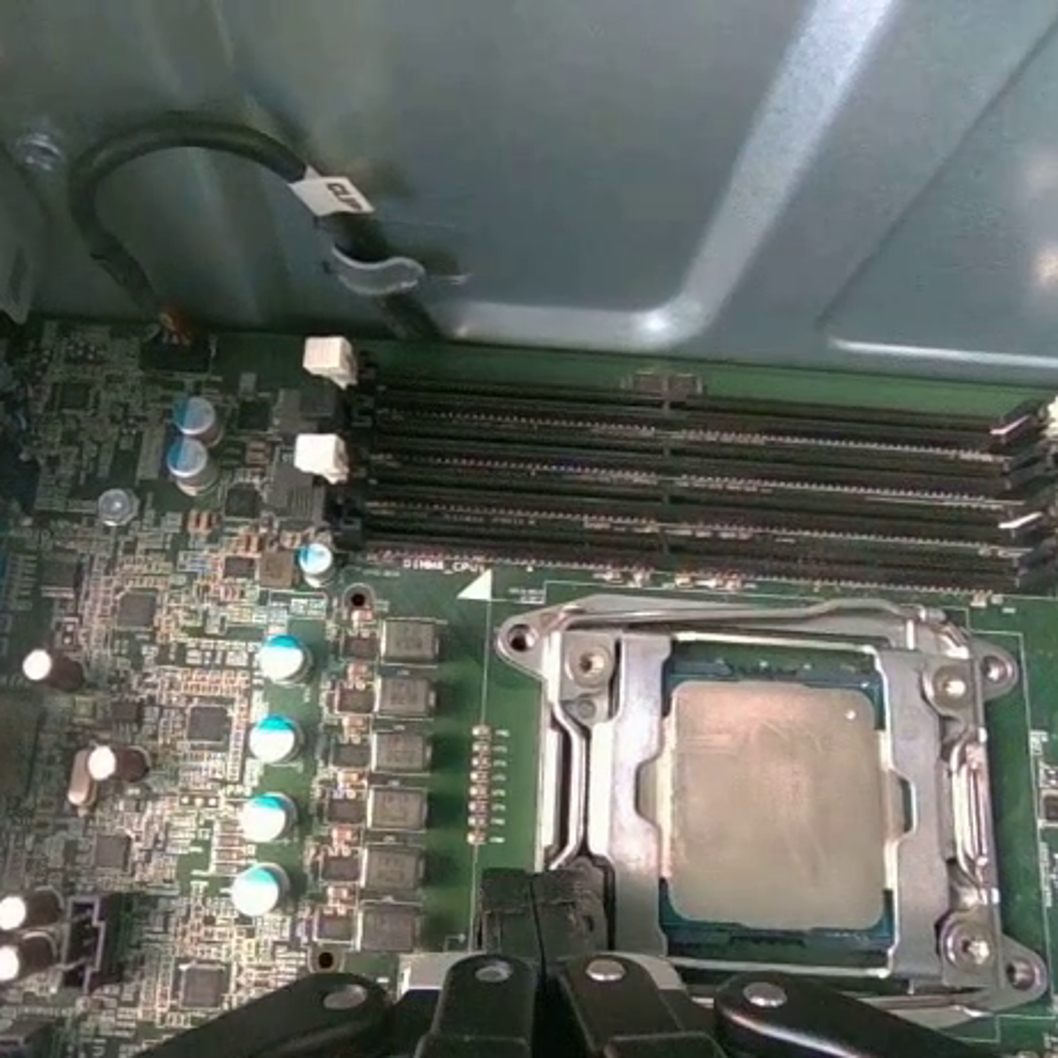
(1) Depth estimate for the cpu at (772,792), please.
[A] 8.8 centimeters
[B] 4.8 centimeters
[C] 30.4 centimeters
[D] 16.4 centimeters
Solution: [D] 16.4 centimeters
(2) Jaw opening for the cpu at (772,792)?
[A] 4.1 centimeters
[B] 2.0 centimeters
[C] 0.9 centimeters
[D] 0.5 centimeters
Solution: [A] 4.1 centimeters
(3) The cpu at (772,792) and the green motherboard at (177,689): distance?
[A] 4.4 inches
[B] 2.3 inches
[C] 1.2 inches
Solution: [A] 4.4 inches
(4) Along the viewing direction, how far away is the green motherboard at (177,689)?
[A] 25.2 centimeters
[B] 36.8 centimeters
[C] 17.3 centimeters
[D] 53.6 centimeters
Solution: [C] 17.3 centimeters
